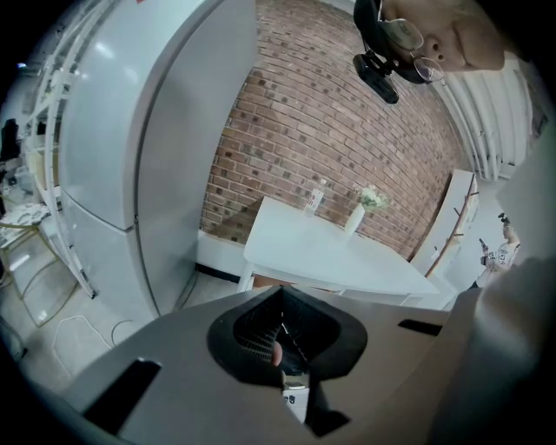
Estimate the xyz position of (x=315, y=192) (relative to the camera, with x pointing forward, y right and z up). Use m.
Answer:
(0.688, 0.193, 0.157)

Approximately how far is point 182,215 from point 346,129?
101.4 centimetres

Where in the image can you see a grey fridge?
[147, 156]

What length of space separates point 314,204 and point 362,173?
1.462 ft

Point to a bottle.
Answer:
[314,199]

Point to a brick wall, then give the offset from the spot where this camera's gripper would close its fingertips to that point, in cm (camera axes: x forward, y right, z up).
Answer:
(347, 114), offset (51.9, 41.3, 72.2)

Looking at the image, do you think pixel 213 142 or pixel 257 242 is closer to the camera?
pixel 257 242

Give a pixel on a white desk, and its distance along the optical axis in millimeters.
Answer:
(321, 253), 402 millimeters

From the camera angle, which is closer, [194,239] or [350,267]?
[350,267]

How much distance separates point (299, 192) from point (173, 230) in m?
0.693

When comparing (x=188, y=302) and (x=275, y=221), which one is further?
(x=188, y=302)

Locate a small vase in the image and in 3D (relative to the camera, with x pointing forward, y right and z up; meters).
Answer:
(354, 219), at (0.735, 0.453, 0.012)

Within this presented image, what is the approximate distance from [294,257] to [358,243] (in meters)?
0.549

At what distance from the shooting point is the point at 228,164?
2.299 ft

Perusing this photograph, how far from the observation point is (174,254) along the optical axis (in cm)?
50.2

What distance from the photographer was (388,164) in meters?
0.764

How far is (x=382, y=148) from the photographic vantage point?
716 millimetres

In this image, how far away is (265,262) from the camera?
25.4cm

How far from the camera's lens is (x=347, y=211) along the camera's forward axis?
34.56 inches

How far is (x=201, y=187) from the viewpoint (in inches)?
24.46

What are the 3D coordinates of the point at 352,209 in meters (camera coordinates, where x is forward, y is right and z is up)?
(0.875, 0.519, 0.083)

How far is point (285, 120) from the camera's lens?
2.078 ft
